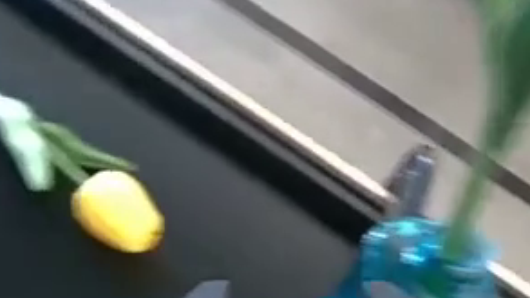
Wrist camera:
[request] The yellow tulip @ (113,206) less wide than 30 millimeters?
[reply] no
